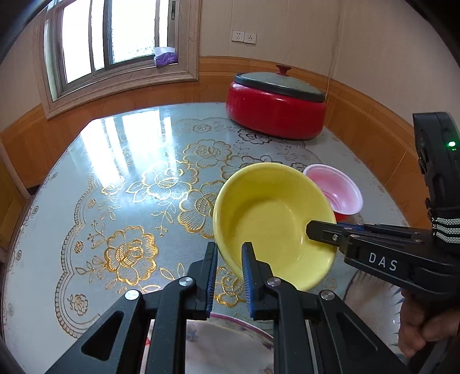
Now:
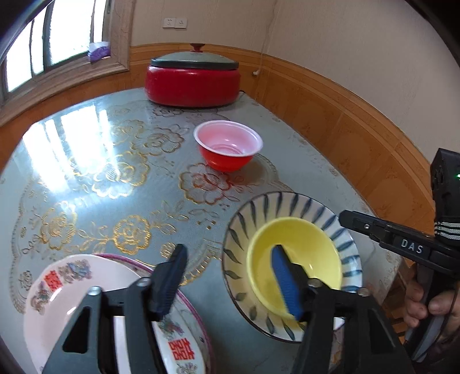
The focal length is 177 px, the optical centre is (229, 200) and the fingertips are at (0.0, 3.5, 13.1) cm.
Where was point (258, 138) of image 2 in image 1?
[357, 192]
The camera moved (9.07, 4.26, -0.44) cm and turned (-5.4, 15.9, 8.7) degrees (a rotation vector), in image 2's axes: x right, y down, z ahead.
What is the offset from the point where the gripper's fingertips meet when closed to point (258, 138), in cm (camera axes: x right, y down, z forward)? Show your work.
Match in image 1: (357, 192)
Lens distortion: too large to triangulate
Depth ≈ 30.1 cm
Right of the camera ≈ 5.2 cm
Down from the camera ≈ -11.2 cm
Offset = (right, down, depth) − fingertips = (5.2, -11.2, 30.1) − (0.0, 3.5, 13.1) = (5.2, -14.7, 17.0) cm
Between the fingers? no
